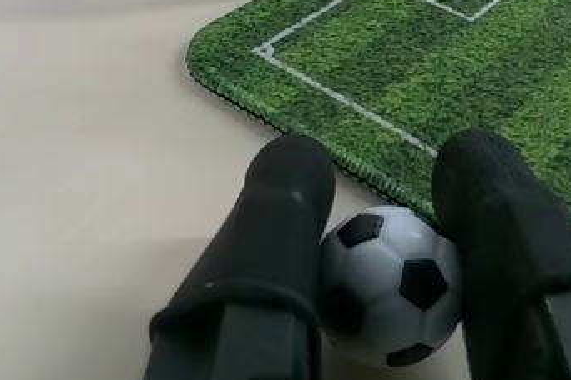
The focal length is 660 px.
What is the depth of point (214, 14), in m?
0.164
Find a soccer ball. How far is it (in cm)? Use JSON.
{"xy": [388, 282], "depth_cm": 8.1}
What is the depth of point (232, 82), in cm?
14.3
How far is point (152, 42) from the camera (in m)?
0.154
